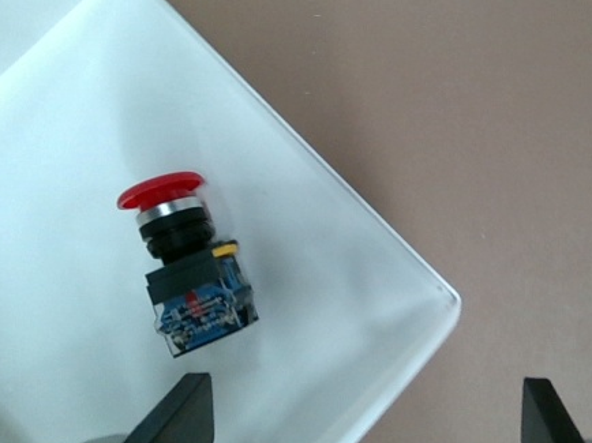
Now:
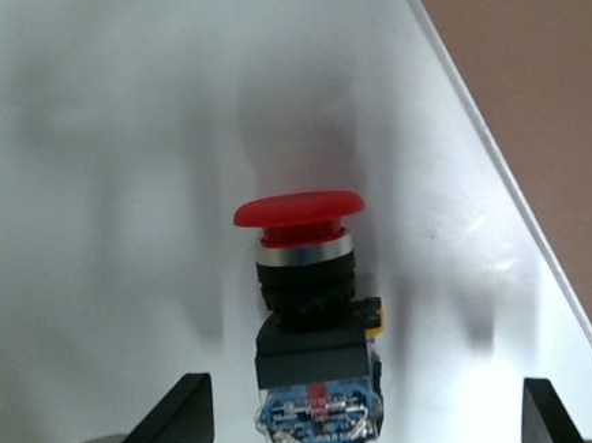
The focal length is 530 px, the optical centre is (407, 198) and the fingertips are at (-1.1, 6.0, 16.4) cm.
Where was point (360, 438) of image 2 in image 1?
[226, 322]
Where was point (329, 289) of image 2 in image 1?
[185, 230]
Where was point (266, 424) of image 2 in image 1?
[163, 328]
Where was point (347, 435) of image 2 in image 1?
[217, 322]
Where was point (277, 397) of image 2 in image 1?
[165, 308]
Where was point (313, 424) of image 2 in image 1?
[193, 320]
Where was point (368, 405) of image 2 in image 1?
[227, 298]
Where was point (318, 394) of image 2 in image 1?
[191, 299]
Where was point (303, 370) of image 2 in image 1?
[177, 285]
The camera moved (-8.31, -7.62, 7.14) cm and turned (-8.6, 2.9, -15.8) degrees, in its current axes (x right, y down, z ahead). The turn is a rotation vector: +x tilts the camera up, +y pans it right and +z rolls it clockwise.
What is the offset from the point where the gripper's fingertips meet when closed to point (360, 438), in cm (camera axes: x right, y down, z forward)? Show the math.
Same point in image 1: (226, 322)
Lens distortion: small
Without the rotation = (226, 322) rotated by (8.6, -2.9, 15.8) degrees = (183, 186)
Disparity in y = 186 - 438 = -252 px
Pixels from centre = 186 - 198 = -12 px
Depth = (focal length · move down - pixels from centre · move ahead) / disparity = (530 · (-7.62) - (-12) · 7.14) / (-252) = (-4038.6 - (-85.68)) / (-252) = -3952.92 / (-252) = 15.7 cm
Right of the camera = (x - centre x) · depth / focal length = (360 - 407) · 15.7 / 530 = -1.4 cm
Down from the camera = (y - centre y) · depth / focal length = (438 - 198) · 15.7 / 530 = 7.1 cm
Offset = (right, down, depth) - fingertips = (-1.4, 7.1, 15.7) - (-1.1, 6.0, 16.4) = (-0.3, 1.1, -0.7) cm
If I closed now, would that point be between the fingertips? maybe
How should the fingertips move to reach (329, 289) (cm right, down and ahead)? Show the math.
Same point in image 1: (185, 230)
Lens distortion: small
Without the rotation = (185, 230) rotated by (8.6, -2.9, 15.8) degrees = (161, 83)
Disparity in y = 83 - 289 = -206 px
Pixels from centre = 83 - 198 = -115 px
Depth = (focal length · move down - pixels from centre · move ahead) / disparity = (530 · (-7.62) - (-115) · 7.14) / (-206) = (-4038.6 - (-821.1)) / (-206) = -3217.5 / (-206) = 15.6 cm
Right of the camera = (x - centre x) · depth / focal length = (329 - 407) · 15.6 / 530 = -2.3 cm
Down from the camera = (y - centre y) · depth / focal length = (289 - 198) · 15.6 / 530 = 2.7 cm
Offset = (right, down, depth) - fingertips = (-2.3, 2.7, 15.6) - (-1.1, 6.0, 16.4) = (-1.2, -3.3, -0.8) cm
If I closed now, would that point be between the fingertips? no
